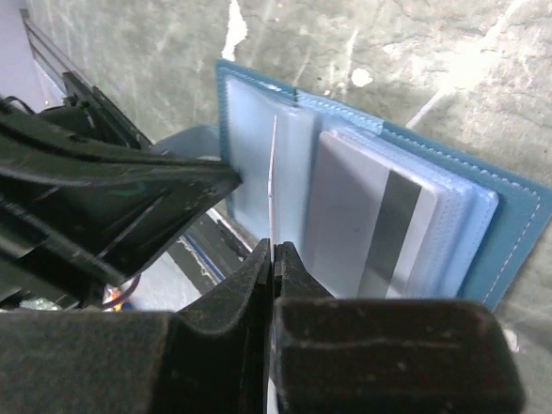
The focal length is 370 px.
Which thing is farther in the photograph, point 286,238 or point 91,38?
point 91,38

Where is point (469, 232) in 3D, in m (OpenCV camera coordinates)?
(0.061, 0.008, 0.114)

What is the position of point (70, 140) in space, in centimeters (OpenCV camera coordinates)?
(-10.0, -3.3, 18.3)

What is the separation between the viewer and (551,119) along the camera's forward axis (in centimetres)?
9.2

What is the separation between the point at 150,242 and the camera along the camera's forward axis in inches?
7.75

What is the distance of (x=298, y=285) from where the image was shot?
0.09 metres

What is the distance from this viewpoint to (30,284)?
16.7 cm

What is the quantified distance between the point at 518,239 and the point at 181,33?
20.9 cm

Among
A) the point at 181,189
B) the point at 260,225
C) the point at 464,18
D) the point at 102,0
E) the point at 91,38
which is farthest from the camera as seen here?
the point at 91,38

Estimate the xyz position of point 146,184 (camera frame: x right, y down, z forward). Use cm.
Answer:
(-6.2, -1.1, 17.9)

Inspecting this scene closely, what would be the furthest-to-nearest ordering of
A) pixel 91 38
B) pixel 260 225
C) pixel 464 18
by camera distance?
pixel 91 38 → pixel 260 225 → pixel 464 18

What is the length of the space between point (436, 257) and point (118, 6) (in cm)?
29.2

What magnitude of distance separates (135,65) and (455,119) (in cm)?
26.3

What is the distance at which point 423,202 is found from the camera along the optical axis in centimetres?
11.5

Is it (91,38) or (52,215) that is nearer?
(52,215)

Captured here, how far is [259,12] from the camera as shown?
164mm

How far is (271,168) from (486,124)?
3.85 inches

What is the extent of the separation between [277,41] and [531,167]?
11.2 centimetres

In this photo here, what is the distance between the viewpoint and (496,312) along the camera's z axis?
0.12 m

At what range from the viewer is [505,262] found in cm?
11.2

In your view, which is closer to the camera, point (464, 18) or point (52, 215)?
point (464, 18)

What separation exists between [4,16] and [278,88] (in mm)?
598

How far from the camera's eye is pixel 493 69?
0.10m
